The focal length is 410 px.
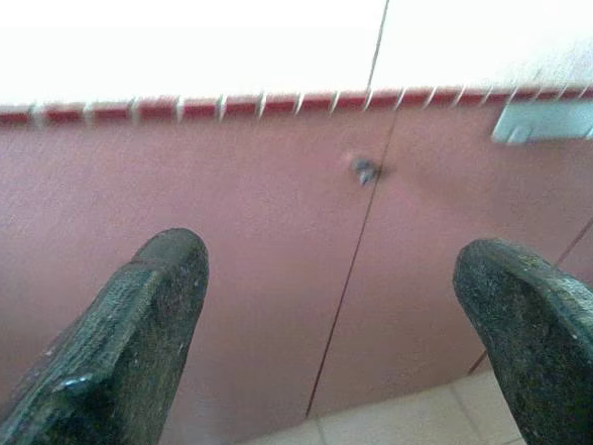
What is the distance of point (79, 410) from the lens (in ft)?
0.18

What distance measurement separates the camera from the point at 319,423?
0.77 meters

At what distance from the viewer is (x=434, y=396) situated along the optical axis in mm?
828

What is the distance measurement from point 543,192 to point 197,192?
1.203 ft

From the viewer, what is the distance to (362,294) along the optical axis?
477mm

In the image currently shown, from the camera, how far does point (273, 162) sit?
0.30m

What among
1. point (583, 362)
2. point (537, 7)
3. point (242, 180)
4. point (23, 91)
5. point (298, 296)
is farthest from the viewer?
point (298, 296)

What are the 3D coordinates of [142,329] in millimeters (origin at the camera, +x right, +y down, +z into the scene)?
(-25, 17, 65)

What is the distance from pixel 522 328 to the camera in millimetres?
74

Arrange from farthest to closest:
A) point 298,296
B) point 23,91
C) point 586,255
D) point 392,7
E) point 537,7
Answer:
point 586,255 → point 298,296 → point 537,7 → point 392,7 → point 23,91

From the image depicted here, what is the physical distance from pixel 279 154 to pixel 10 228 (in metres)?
0.19

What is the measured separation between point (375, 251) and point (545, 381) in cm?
35.9

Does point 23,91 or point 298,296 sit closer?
point 23,91

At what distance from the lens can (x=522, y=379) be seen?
0.07 meters

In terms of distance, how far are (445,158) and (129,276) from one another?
1.083 ft

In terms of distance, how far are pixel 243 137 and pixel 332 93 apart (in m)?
0.08

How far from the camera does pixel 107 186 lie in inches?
10.79

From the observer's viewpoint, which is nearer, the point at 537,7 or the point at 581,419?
the point at 581,419

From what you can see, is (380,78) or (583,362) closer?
(583,362)

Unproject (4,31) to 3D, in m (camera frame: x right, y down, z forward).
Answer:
(-0.114, -0.075, 0.159)

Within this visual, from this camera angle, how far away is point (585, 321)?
63 millimetres

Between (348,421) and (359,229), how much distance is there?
0.55 meters

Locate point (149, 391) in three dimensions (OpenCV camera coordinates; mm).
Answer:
(-25, 28, 68)
